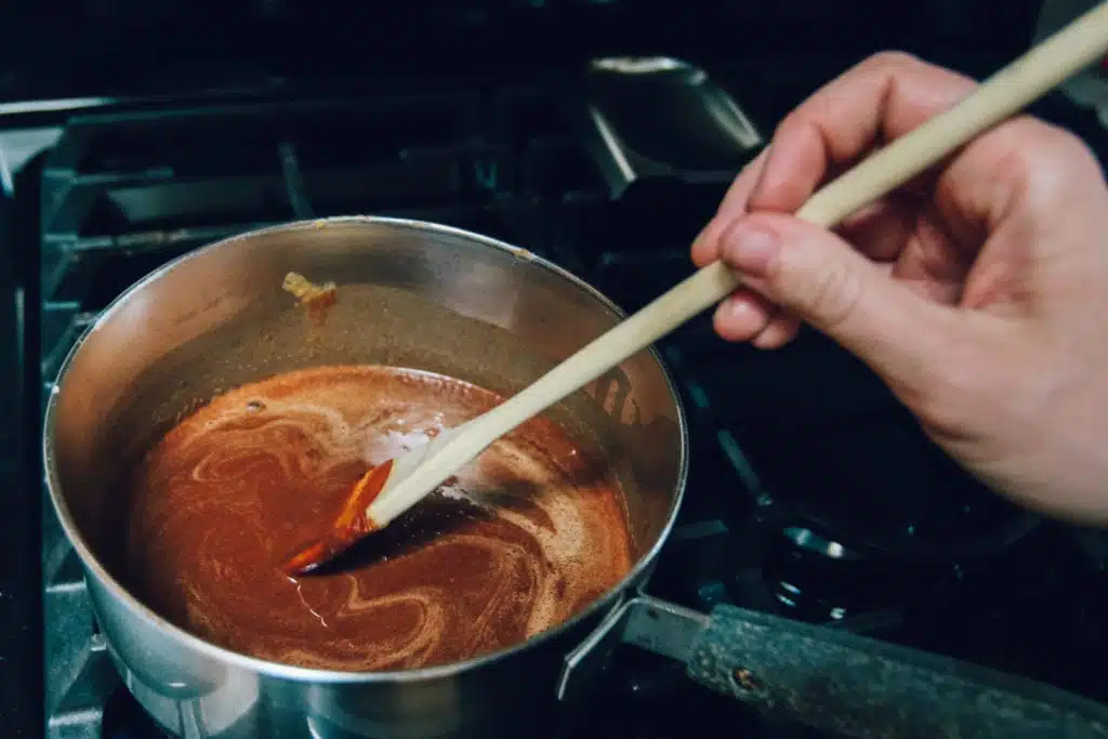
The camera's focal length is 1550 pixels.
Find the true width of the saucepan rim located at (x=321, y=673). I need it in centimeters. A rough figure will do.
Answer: approximately 17 cm
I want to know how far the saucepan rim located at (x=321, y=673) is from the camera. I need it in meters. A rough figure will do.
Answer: approximately 0.39 m
